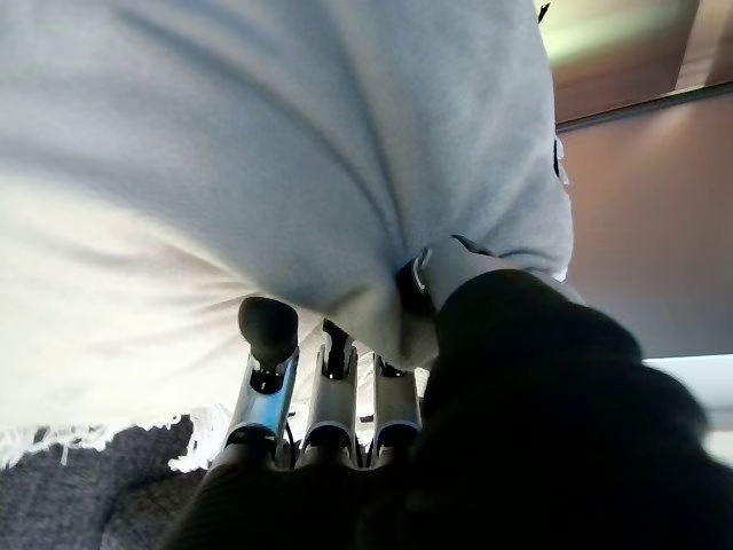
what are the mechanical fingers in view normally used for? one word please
grasping
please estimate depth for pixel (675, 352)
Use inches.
Depth: 30.1 in.
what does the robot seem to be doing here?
gripping a soft fabric item
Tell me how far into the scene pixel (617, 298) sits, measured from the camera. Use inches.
Roughly 33.6 in.
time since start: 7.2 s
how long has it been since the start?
7.2 seconds
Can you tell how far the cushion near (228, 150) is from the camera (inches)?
I'd estimate 3.2 in.
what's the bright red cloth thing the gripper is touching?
the cloth thing isn't red, it's a pale grey or cream colour.
